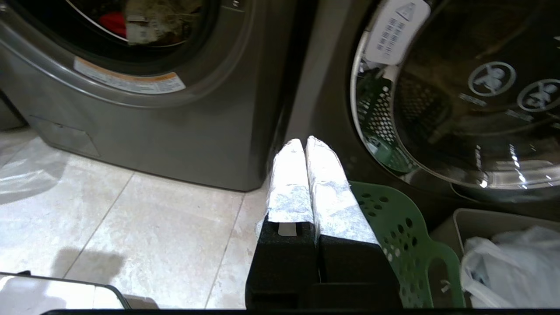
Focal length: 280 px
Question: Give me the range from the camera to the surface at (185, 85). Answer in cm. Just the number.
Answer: 59.9

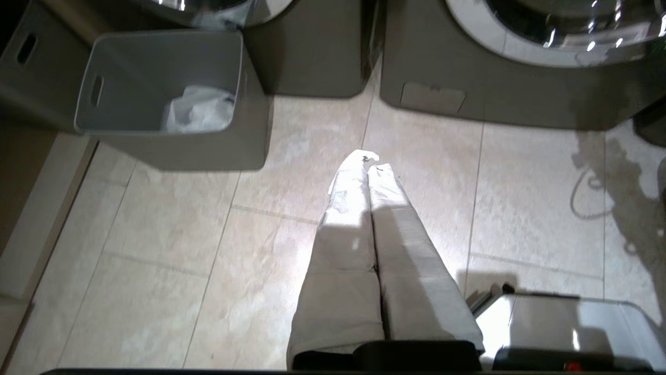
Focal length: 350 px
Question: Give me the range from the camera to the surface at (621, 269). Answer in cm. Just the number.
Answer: 88.8

